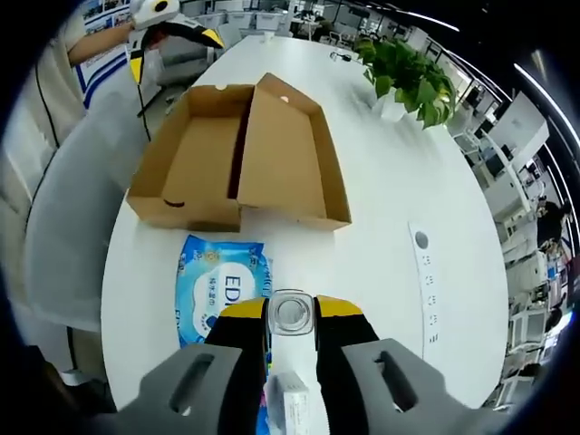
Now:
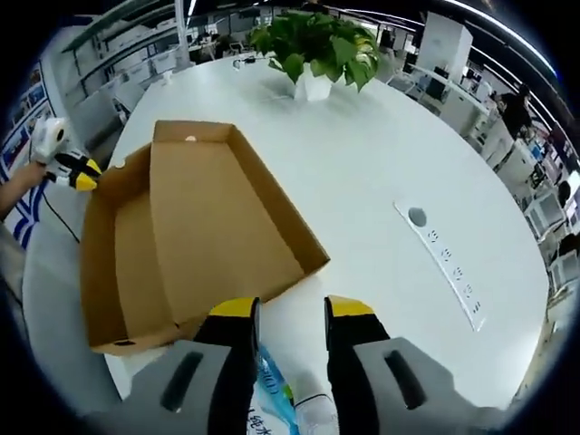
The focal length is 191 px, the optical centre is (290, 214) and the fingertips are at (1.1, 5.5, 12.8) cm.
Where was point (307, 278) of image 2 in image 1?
[328, 223]
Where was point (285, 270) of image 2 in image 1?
[316, 211]
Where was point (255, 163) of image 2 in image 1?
[326, 141]
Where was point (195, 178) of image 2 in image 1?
[282, 127]
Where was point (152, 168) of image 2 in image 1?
[253, 104]
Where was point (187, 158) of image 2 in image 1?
[279, 111]
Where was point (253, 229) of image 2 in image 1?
[306, 181]
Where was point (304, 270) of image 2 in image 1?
[328, 217]
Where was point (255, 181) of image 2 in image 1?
[320, 152]
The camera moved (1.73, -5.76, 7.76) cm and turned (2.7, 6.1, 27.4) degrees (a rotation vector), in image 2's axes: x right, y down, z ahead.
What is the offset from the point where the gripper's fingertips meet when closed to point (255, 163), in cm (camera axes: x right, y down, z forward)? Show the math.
Match in image 1: (326, 141)
Lens distortion: too large to triangulate
Depth ~ 27.4 cm
Right of the camera ~ -5.3 cm
Down from the camera ~ -7.5 cm
From the fingertips = (right, down, depth) - fingertips = (-5.3, -7.5, 27.4) - (1.1, 5.5, 12.8) = (-6.4, -13.0, 14.6) cm
Between the fingers? no
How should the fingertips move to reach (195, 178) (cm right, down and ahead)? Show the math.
Match in image 1: (282, 127)
Lens distortion: too large to triangulate
Depth ~ 23.8 cm
Right of the camera ~ -13.2 cm
Down from the camera ~ -5.0 cm
From the fingertips = (right, down, depth) - fingertips = (-13.2, -5.0, 23.8) - (1.1, 5.5, 12.8) = (-14.3, -10.5, 11.0) cm
Between the fingers? no
